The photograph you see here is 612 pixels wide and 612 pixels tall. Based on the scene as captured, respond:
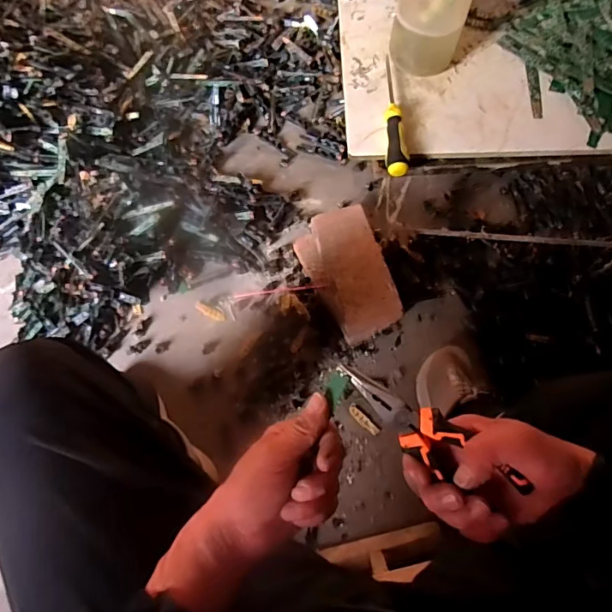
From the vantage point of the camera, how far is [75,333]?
850 millimetres

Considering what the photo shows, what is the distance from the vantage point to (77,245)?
2.835 feet

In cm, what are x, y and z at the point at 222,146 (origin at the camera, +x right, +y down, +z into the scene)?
(-17.8, -34.1, 100.4)

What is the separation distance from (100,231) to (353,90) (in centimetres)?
56.7

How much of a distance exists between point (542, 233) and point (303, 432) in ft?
2.507

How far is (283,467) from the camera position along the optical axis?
1.154ft

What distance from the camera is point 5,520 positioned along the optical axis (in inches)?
14.15

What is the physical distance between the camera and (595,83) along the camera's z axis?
0.504 metres

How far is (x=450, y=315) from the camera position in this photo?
35.10 inches

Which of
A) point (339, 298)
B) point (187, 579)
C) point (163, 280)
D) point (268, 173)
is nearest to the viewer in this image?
point (187, 579)

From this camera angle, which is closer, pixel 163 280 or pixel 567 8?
pixel 567 8

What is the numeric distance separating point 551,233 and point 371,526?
62.6 centimetres

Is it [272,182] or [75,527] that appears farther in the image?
[272,182]

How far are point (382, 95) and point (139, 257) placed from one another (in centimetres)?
54.8

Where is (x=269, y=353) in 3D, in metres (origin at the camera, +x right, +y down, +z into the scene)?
(-0.066, 0.084, 0.871)

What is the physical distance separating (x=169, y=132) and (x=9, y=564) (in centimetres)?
87.8

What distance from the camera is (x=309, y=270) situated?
898 millimetres

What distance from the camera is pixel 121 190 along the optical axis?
922mm

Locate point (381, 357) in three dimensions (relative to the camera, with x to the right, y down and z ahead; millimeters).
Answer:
(135, 90, 865)

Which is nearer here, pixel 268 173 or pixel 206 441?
pixel 206 441

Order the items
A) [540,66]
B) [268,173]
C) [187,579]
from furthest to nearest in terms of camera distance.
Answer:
[268,173] > [540,66] > [187,579]

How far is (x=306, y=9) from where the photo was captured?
3.596 feet

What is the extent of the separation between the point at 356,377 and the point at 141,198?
73.7cm
